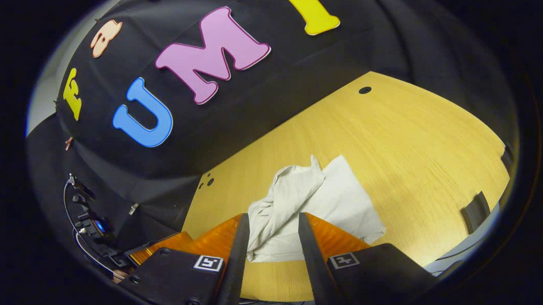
[INFO] viewer distance to the spot at pixel (x=393, y=162) (millimetres): 268
[INFO] farther object (the trousers seen at (x=311, y=205) | the spot at pixel (x=217, y=53)): spot at pixel (x=217, y=53)
[INFO] farther of the spot at pixel (x=305, y=226) and the spot at pixel (x=291, y=138): spot at pixel (x=291, y=138)
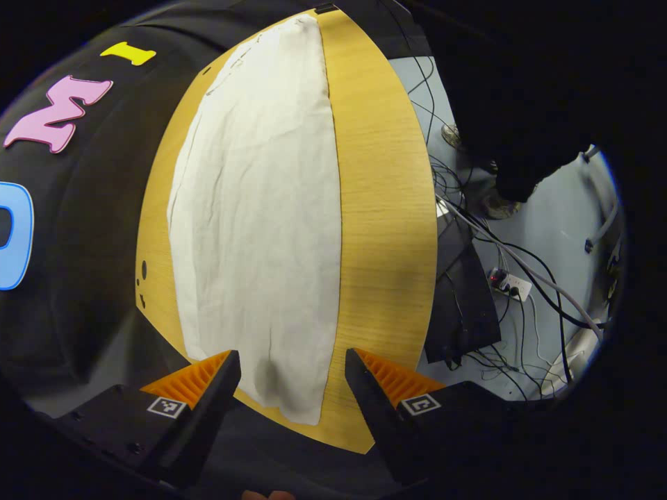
[INFO] viewer distance to the narrow wooden table seen at (x=384, y=208) (millimetres): 151
[INFO] farther object (the spot at pixel (x=244, y=321) | the spot at pixel (x=426, y=201)): spot at pixel (x=244, y=321)
[INFO] farther of the spot at pixel (x=323, y=310) and the spot at pixel (x=180, y=310): spot at pixel (x=180, y=310)
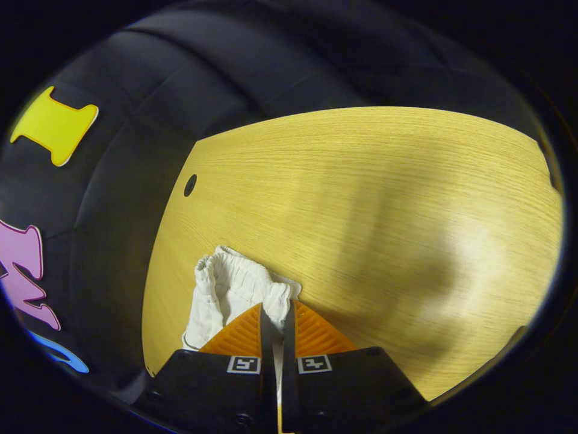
[INFO] viewer distance to the trousers seen at (x=226, y=289) (millimetres): 164
[INFO] farther object (the spot at pixel (x=318, y=267) | the spot at pixel (x=310, y=79)): spot at pixel (x=310, y=79)
[INFO] farther of the spot at pixel (x=332, y=286) and the spot at pixel (x=195, y=169): spot at pixel (x=195, y=169)
